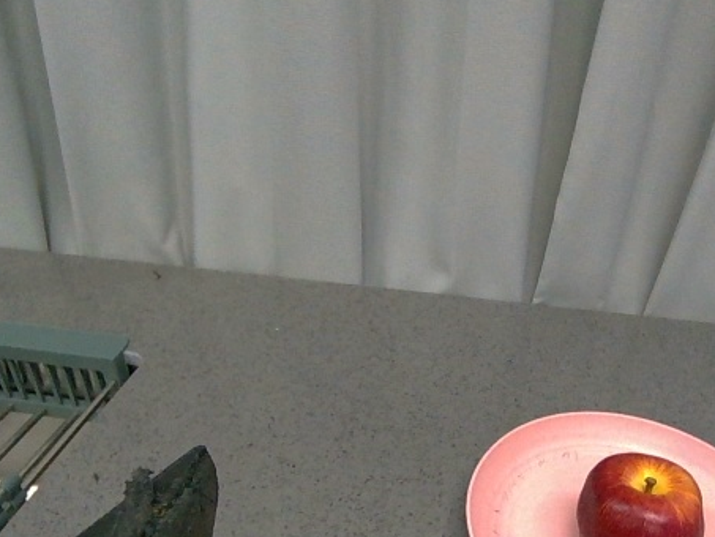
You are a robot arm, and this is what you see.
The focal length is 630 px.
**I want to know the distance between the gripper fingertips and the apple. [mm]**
303 mm from the fingertips.

